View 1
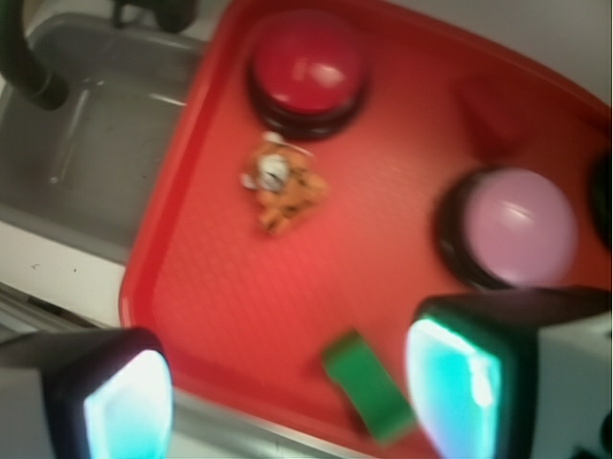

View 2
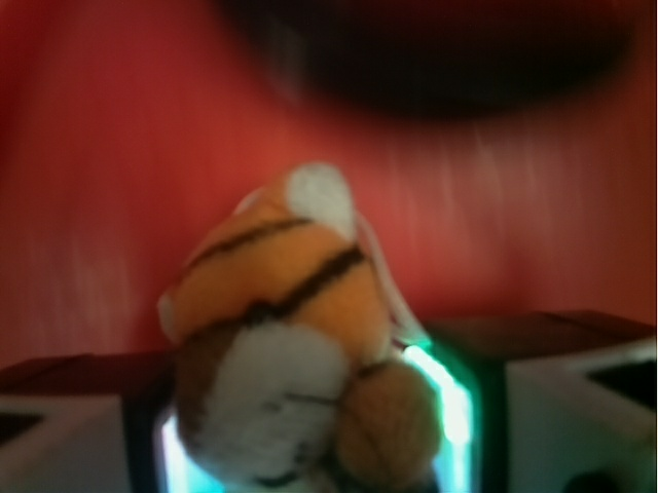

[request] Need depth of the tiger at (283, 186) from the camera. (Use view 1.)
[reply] roughly 22.3 centimeters
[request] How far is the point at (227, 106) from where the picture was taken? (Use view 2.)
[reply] roughly 7.8 centimeters
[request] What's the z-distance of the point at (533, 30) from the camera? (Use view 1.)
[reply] roughly 23.8 centimeters
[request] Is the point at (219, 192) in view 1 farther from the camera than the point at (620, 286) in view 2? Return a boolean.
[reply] true
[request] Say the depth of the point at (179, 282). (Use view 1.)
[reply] roughly 23.1 centimeters
